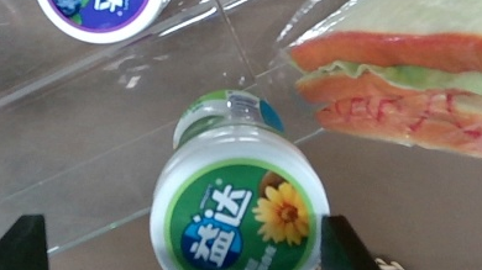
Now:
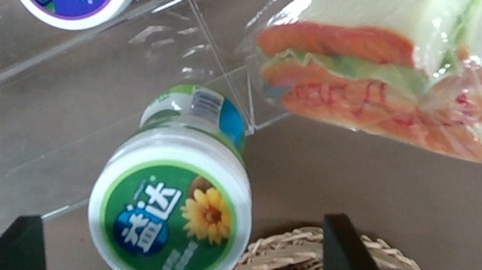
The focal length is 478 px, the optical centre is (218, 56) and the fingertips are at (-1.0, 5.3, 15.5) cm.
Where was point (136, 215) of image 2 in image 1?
[205, 225]
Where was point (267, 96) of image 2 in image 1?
[301, 113]
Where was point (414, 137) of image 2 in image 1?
out of view
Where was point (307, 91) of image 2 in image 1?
[350, 106]
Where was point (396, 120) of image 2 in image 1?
[467, 132]
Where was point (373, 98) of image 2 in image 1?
[437, 109]
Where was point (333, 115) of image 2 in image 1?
[381, 130]
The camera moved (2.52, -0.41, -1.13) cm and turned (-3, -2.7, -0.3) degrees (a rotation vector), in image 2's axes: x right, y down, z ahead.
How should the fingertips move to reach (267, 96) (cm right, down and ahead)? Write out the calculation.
Same point in image 1: (301, 113)
Lens distortion: small
Without the rotation = (301, 113) rotated by (3, 2.7, 0.3) degrees = (324, 89)
Disparity in x = 324 - 267 = 57 px
Pixels from centre = 324 - 218 = 106 px
Depth = (focal length × move right - pixels from centre × move ahead) / disparity = (478 × 2.52 - 106 × (-1.13)) / 57 = (1204.56 - (-119.78)) / 57 = 1324.34 / 57 = 23.2 cm
Right of the camera = (x - centre x) × depth / focal length = (267 - 218) × 23.2 / 478 = 2.4 cm
Down from the camera = (y - centre y) × depth / focal length = (96 - 56) × 23.2 / 478 = 1.9 cm
From the fingertips = (right, down, depth) - fingertips = (2.4, 1.9, 23.2) - (-1.0, 5.3, 15.5) = (3.4, -3.4, 7.7) cm
Would the fingertips close on that exact spot? no
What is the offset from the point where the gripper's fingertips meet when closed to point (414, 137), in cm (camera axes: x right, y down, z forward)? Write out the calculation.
Same point in image 1: out of view, so can't triangulate
Depth by eye ≈ 15.0 cm
Right of the camera = (x - centre x) × depth / focal length = (414 - 218) × 15.0 / 478 = 6.2 cm
Down from the camera = (y - centre y) × depth / focal length = (137 - 56) × 15.0 / 478 = 2.5 cm
From the fingertips = (right, down, depth) - fingertips = (6.2, 2.5, 15.0) - (-1.0, 5.3, 15.5) = (7.2, -2.8, -0.5) cm
Would the fingertips close on that exact spot? no
